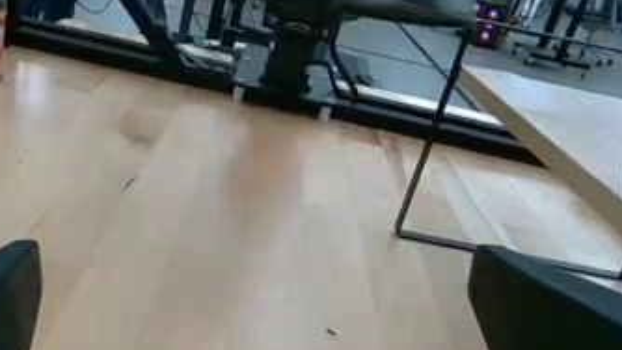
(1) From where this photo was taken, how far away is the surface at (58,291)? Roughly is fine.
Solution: The depth is 13 in.
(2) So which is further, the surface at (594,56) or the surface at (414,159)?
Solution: Looks like the surface at (594,56).
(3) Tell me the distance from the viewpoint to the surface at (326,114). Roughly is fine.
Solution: 29 in or so.
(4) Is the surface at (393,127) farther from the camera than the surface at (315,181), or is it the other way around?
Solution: That's the surface at (393,127).
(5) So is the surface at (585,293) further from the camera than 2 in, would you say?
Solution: yes
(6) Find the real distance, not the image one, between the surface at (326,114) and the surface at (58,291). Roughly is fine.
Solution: That's roughly 18 in.
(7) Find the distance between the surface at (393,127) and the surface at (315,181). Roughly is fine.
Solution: The distance is about 9 in.
